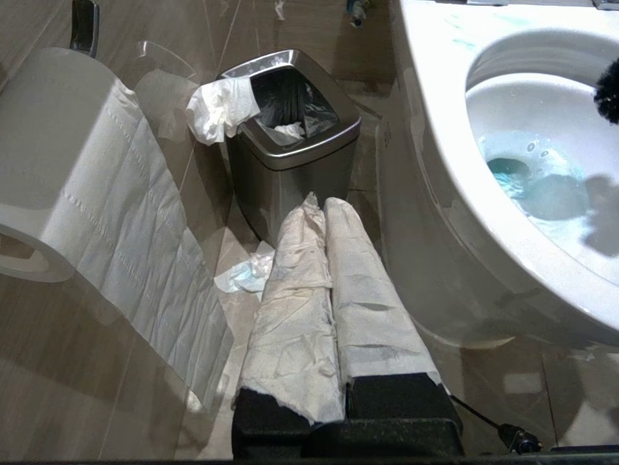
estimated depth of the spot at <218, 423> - 69.5 centimetres
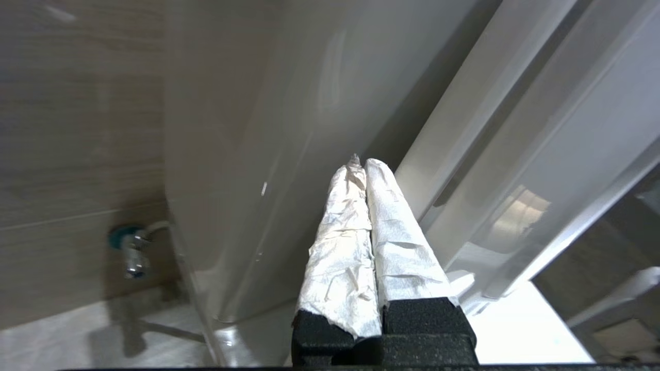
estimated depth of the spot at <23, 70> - 30.5 centimetres
